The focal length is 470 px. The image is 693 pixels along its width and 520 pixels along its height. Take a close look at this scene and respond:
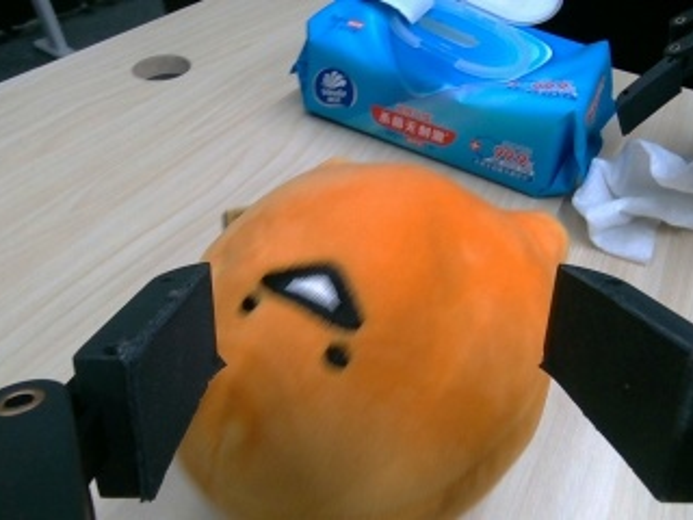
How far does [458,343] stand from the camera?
0.389 ft

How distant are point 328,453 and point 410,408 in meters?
0.022

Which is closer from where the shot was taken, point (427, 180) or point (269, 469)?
point (269, 469)

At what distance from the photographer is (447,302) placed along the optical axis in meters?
0.122

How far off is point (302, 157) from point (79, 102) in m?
0.191

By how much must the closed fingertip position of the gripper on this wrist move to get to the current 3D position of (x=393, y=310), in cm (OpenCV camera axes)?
(0.3, 0.5, 0.1)

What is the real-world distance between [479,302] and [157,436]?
87 mm

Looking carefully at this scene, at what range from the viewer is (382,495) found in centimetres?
11.0

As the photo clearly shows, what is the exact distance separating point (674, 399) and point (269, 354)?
0.078m

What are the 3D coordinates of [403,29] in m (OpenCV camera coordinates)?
(0.038, -0.153, 0.312)

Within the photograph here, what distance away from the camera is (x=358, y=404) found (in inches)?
4.27

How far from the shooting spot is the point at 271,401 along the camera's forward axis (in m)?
0.108

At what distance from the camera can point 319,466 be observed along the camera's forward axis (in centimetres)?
10.7

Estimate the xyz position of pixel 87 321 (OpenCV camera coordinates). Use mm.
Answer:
(-129, 31, 231)

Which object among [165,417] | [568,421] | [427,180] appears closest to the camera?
[165,417]

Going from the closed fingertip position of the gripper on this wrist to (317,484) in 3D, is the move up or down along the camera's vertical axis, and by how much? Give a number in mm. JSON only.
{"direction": "down", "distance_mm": 44}

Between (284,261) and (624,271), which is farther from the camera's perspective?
(624,271)

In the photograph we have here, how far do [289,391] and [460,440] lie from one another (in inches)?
1.75

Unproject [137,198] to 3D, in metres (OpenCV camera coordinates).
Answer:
(-0.131, -0.039, 0.293)

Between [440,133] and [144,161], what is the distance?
0.657 feet

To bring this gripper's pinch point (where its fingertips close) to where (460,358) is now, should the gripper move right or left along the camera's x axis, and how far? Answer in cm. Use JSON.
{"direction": "right", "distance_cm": 2.0}

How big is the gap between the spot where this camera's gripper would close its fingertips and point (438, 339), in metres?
0.019

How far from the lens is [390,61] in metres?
0.302

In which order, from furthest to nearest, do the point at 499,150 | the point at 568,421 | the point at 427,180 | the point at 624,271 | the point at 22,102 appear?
the point at 22,102, the point at 499,150, the point at 624,271, the point at 568,421, the point at 427,180

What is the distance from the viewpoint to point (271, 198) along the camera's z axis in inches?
5.70

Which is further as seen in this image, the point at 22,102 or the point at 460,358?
the point at 22,102

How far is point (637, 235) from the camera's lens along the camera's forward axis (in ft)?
0.925
